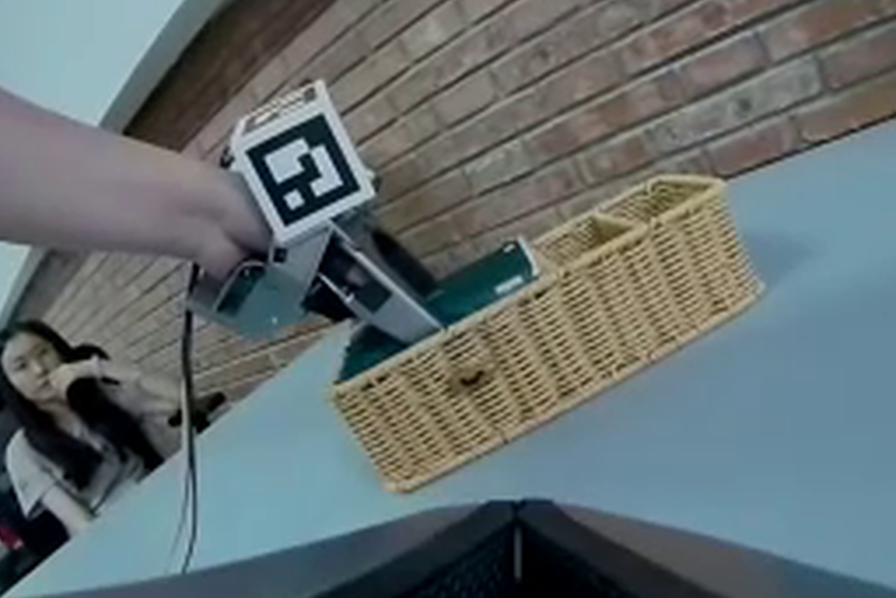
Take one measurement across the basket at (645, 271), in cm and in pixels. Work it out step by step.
Real size ≈ 28.9 cm
Edge pixels: (356, 435), (734, 223)
Size in pixels = sqrt((734 - 356)^2 + (435 - 223)^2) = 433 px
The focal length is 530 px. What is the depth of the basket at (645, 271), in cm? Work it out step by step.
Depth = focal length * real size / size in pixels = 530 * 28.9 / 433 = 35.4 cm
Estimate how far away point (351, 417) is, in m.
0.329
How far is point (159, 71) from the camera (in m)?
0.986
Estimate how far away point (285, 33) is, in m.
0.893
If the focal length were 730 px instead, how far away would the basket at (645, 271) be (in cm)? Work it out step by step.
Depth = focal length * real size / size in pixels = 730 * 28.9 / 433 = 48.7 cm
